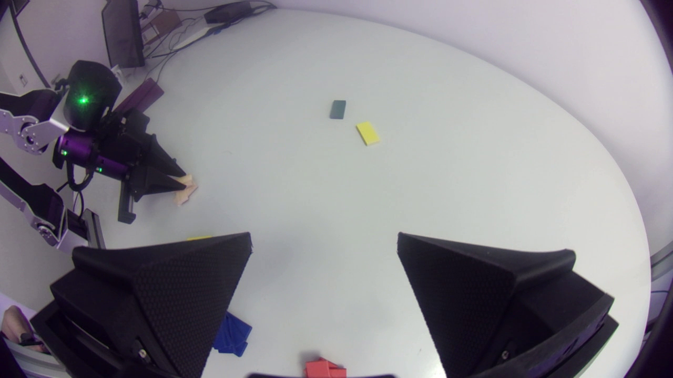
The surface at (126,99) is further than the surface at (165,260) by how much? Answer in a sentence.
Relative to the surface at (165,260), the surface at (126,99) is further back by 51.4 cm.
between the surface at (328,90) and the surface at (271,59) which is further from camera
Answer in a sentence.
From the camera's viewpoint, the farther of the surface at (328,90) and the surface at (271,59) is the surface at (271,59).
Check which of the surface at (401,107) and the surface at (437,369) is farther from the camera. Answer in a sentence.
Ranking the surface at (401,107) and the surface at (437,369) by depth, the farther comes out as the surface at (401,107).
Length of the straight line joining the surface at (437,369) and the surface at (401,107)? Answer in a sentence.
Measured in 3D, the distance from the surface at (437,369) to the surface at (401,107) is 38.3 cm.
